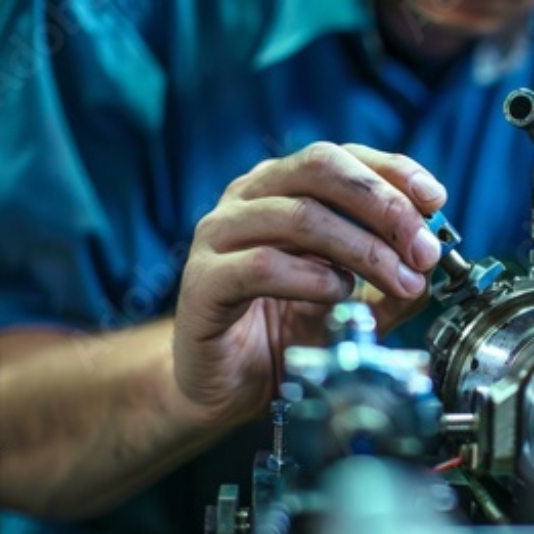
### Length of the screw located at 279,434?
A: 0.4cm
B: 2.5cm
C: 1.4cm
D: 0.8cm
B

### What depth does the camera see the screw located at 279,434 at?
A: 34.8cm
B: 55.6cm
B

